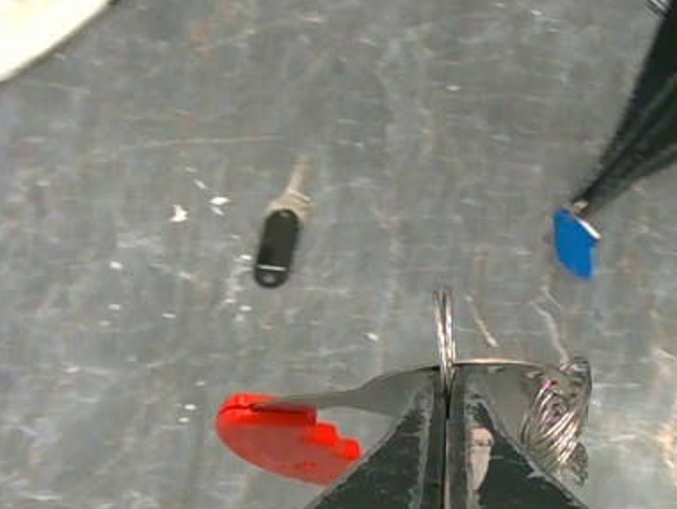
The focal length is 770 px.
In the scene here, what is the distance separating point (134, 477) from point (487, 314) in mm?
203

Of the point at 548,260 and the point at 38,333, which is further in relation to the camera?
the point at 38,333

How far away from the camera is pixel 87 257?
47.3cm

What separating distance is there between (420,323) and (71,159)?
24.4 cm

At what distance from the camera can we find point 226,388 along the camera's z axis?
42.2 cm

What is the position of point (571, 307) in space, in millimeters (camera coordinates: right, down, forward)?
(127, 28, 405)

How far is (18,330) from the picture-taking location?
46.0 cm

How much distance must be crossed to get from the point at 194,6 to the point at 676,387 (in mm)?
395

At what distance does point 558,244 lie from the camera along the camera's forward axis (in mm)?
359

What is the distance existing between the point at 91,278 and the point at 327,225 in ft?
0.46

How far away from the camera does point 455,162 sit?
45.7 centimetres

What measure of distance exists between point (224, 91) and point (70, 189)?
0.11 m

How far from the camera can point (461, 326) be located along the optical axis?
0.41 metres

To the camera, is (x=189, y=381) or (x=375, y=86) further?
(x=375, y=86)

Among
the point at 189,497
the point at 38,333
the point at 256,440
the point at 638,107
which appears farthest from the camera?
the point at 38,333

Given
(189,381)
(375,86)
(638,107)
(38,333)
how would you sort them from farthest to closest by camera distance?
(375,86)
(38,333)
(189,381)
(638,107)

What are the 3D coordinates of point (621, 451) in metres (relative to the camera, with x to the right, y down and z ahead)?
(0.143, 0.099, 0.367)

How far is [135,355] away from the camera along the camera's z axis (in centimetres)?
44.0

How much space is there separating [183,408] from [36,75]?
10.10 inches

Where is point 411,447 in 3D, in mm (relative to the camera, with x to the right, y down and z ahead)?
(10, 27, 104)

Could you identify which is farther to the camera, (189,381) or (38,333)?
(38,333)

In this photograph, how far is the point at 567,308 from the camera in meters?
0.41

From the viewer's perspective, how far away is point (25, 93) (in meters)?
0.54
